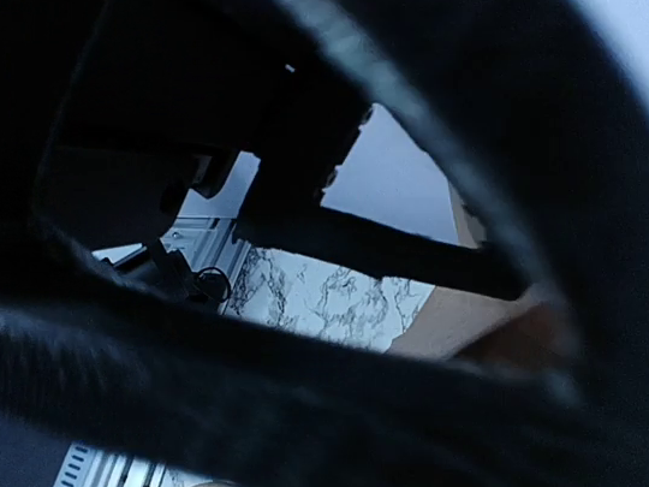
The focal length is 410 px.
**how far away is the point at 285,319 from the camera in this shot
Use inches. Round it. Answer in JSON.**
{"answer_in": 19}

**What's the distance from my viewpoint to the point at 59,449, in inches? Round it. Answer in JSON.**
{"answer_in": 14}

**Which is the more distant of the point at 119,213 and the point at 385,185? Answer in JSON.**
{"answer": "point at 385,185"}

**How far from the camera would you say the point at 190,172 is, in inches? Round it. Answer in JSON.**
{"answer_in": 4}

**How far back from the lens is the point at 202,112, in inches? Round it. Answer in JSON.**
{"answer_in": 3}

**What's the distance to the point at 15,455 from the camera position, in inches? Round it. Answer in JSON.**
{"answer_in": 14}

